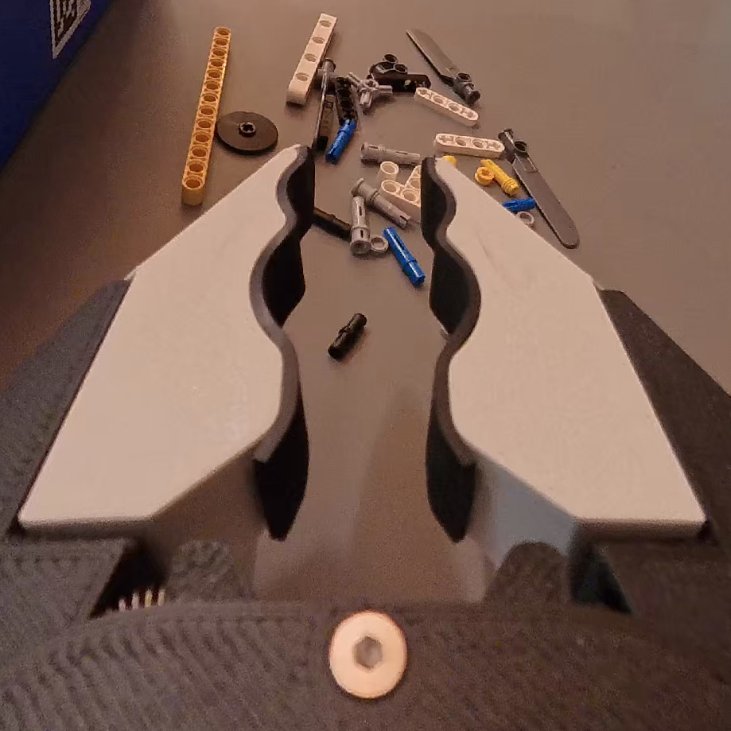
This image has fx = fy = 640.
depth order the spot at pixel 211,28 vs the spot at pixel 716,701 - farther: The spot at pixel 211,28
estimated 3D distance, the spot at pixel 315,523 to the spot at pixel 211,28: 22 cm
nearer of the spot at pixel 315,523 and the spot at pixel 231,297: The spot at pixel 231,297
